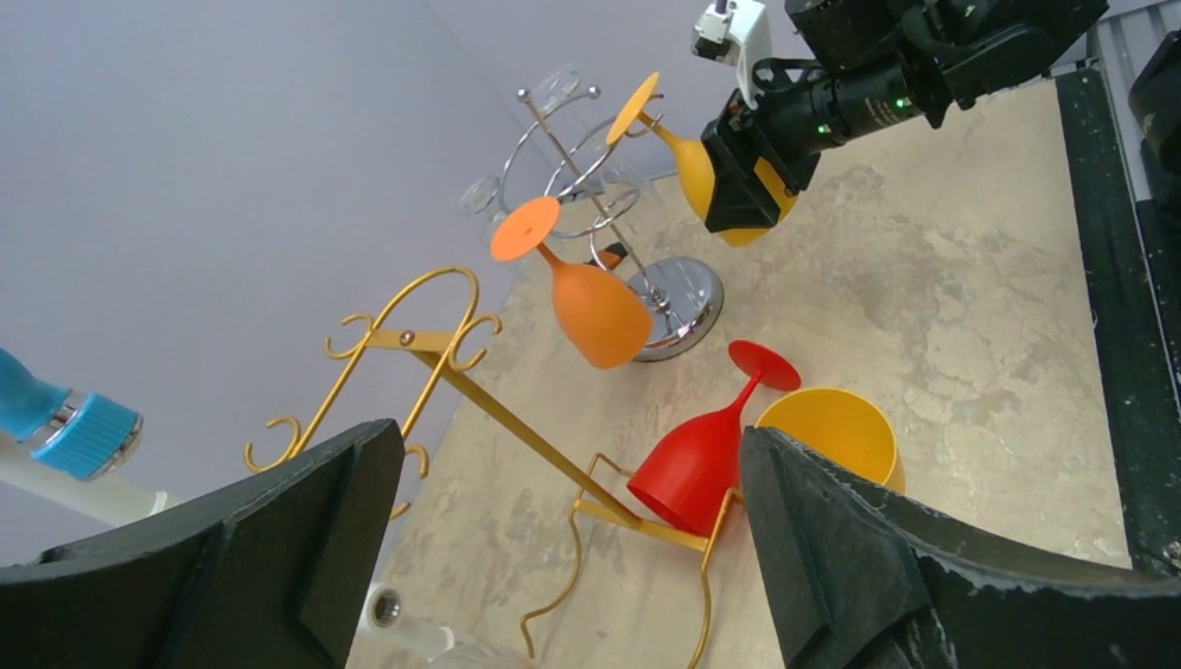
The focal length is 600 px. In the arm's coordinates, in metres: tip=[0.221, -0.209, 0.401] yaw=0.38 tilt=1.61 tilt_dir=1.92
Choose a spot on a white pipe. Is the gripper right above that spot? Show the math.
White pipe: pixel (112, 501)
Spot straight below the gripper: below the image
Gap right in the image ≈ -0.352 m
Gap up in the image ≈ 0.097 m
Image right, in the arm's axes = (cos(yaw), sin(yaw)) = (cos(0.38), sin(0.38)) = (0.929, 0.371)
Image up, in the arm's axes = (-sin(yaw), cos(yaw)) = (-0.371, 0.929)
Move = gap right * image right + gap up * image up = -0.352 * (0.929, 0.371) + 0.097 * (-0.371, 0.929) = (-0.363, -0.040) m
Goal = tip + move = (0.221, -0.209) + (-0.363, -0.040) = (-0.142, -0.249) m
Distance to move = sqrt((-0.363)^2 + (-0.040)^2) = 0.365 m
Lined up (within 0.02 m)? 0.365 >= 0.02, so no
